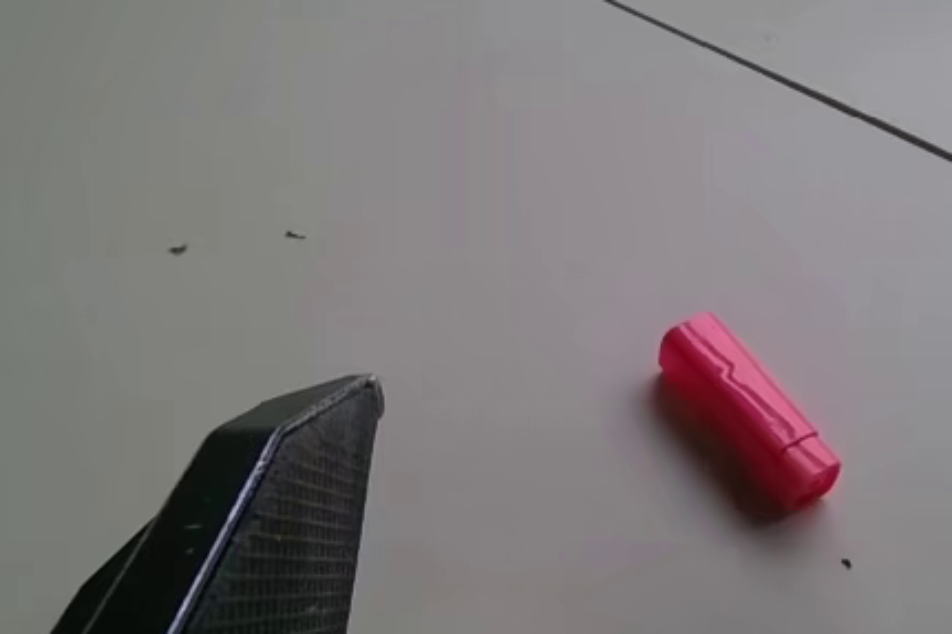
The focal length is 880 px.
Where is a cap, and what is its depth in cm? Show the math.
Position in the image: (747, 414)
Edges: (673, 327), (823, 494)
Span in the image = sqrt((823 - 673)^2 + (494 - 327)^2) = 224 px
Actual span ≈ 3.5 cm
Distance from the camera = focal length * actual span / span in the image = 880 * 3.5 / 224 = 13.8 cm
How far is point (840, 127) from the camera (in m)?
0.20
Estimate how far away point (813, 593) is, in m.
0.12
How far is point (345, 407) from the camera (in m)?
0.09
